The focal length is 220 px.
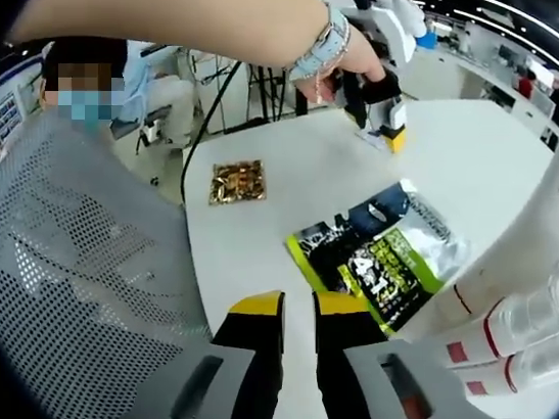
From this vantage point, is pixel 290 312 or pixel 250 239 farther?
pixel 250 239

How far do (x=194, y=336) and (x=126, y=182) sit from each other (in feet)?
0.47

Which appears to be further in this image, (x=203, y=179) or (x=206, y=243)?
(x=203, y=179)

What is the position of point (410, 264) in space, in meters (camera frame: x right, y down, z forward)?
(0.111, 0.049, 0.158)

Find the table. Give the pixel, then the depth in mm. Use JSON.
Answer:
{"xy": [308, 160], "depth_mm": 260}

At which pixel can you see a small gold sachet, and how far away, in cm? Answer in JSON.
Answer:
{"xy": [238, 181], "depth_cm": 24.2}

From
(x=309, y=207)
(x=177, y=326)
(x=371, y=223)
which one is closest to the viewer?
(x=177, y=326)

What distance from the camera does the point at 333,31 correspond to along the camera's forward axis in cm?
10.0

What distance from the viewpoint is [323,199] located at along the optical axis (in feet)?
0.71

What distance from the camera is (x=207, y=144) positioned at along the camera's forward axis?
0.994 ft

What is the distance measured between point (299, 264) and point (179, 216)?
0.14 m

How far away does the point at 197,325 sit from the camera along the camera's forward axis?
0.485ft

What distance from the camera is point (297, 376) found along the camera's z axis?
0.386 ft

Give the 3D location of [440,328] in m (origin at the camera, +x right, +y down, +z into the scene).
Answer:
(0.126, 0.100, 0.117)

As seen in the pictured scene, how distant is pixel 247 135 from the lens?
0.31 metres

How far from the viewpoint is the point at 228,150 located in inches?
11.31

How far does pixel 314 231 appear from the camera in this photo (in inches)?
7.51

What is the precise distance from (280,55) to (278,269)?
0.521ft

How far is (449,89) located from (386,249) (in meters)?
2.65
